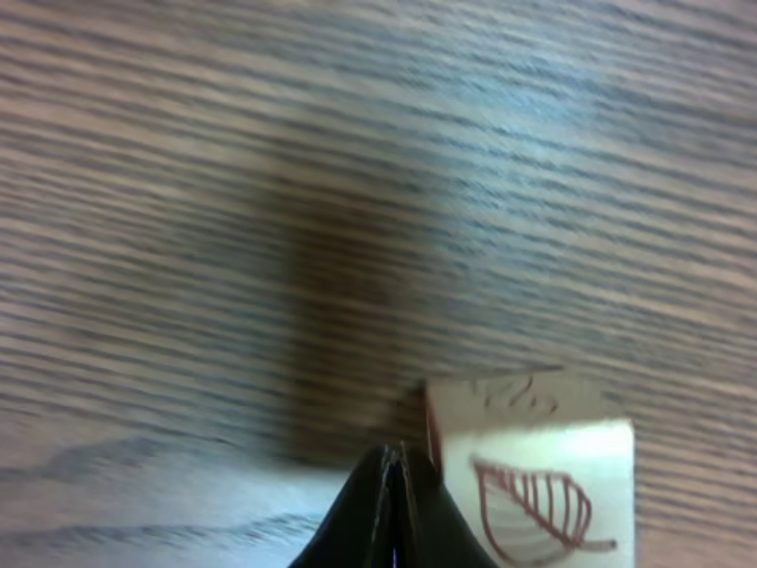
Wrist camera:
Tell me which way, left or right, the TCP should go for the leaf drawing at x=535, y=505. Right.
